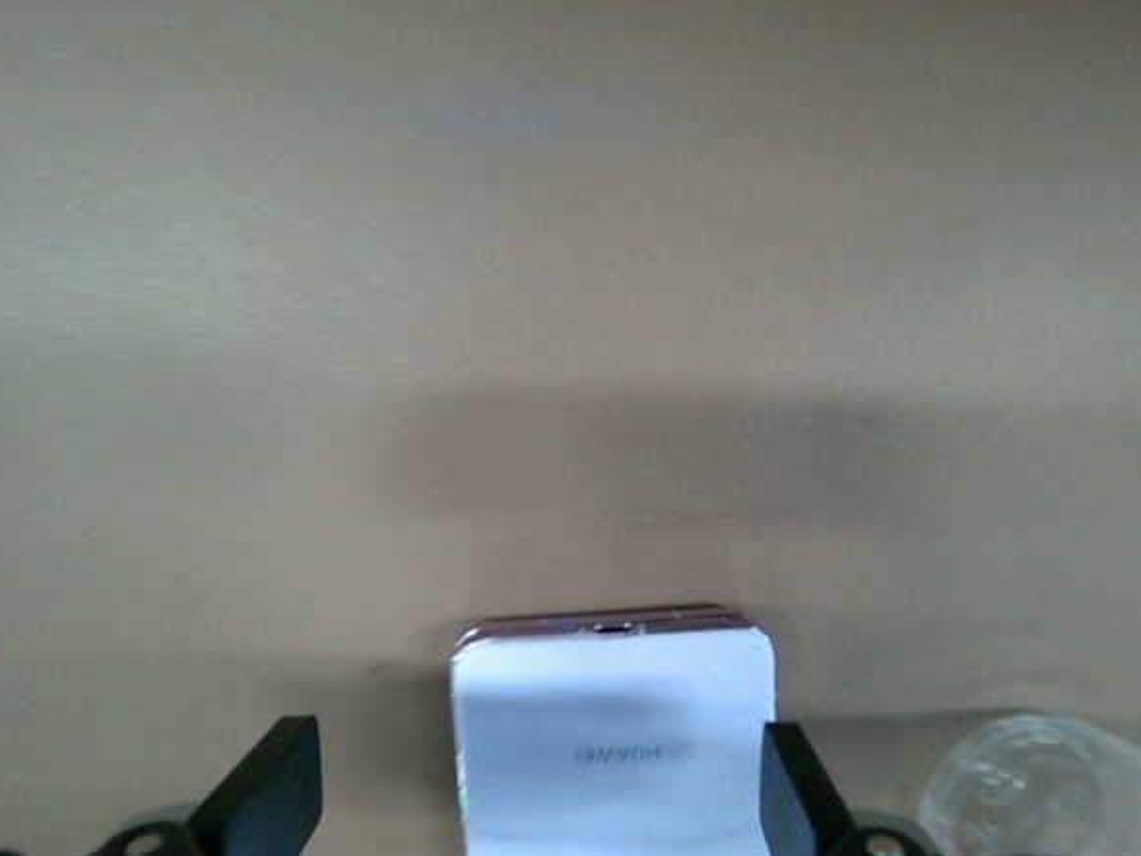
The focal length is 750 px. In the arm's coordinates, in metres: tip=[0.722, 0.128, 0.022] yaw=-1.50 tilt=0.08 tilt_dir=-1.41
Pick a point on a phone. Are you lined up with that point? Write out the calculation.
Phone: pixel (608, 726)
Where the gripper would land: (547, 715)
Error right in the picture: about 0.014 m
Error up in the picture: about -0.004 m
Picture right, in the arm's axes = (cos(yaw), sin(yaw)) = (cos(-1.50), sin(-1.50)) = (0.071, -0.997)
Picture up, in the arm's axes = (-sin(yaw), cos(yaw)) = (0.997, 0.071)
Move = error right * picture right + error up * picture up = 0.014 * (0.071, -0.997) + (-0.004) * (0.997, 0.071) = (-0.003, -0.014) m
New position = tip + move = (0.722, 0.128) + (-0.003, -0.014) = (0.719, 0.114) m
Distance to move = sqrt((-0.003)^2 + (-0.014)^2) = 0.014 m
Lined up (within 0.02 m)? 0.014 < 0.02, so yes
